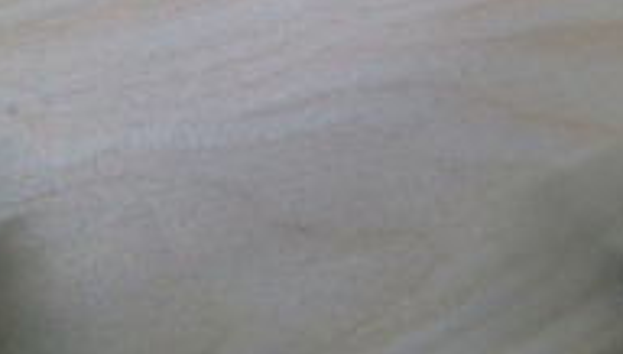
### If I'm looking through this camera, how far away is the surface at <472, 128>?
approx. 10.9 cm

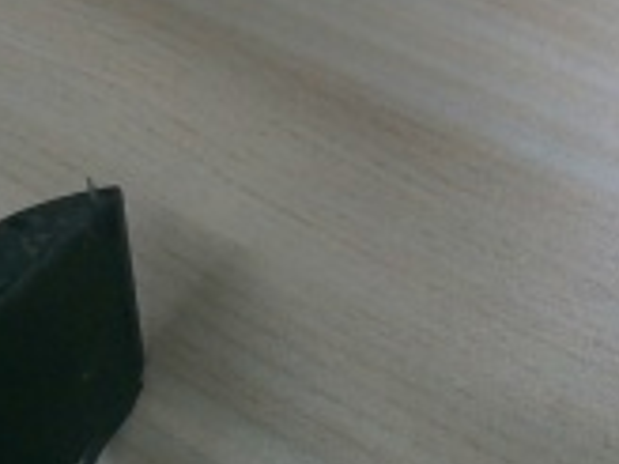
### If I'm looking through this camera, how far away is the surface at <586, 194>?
approx. 10.1 cm

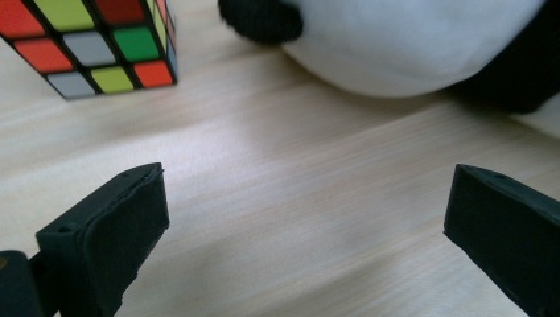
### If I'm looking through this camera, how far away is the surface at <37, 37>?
approx. 10.9 cm

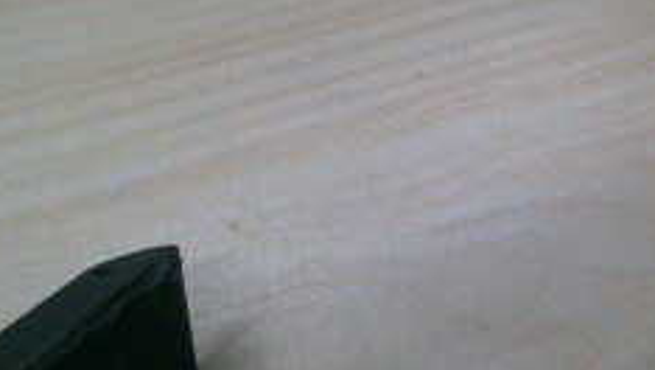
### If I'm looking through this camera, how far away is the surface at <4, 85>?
approx. 13.9 cm

